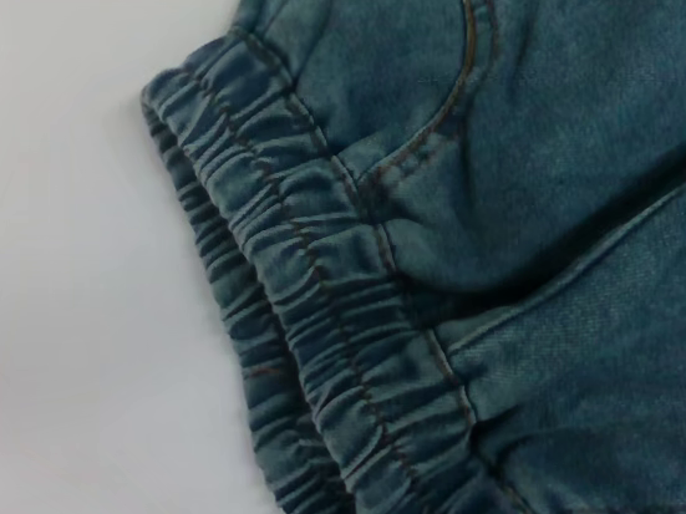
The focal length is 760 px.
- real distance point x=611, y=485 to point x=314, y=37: 15.8 centimetres
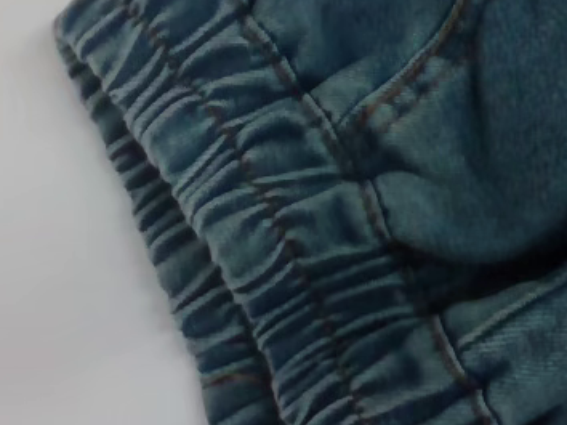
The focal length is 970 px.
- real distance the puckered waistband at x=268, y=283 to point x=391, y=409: 3.9 centimetres
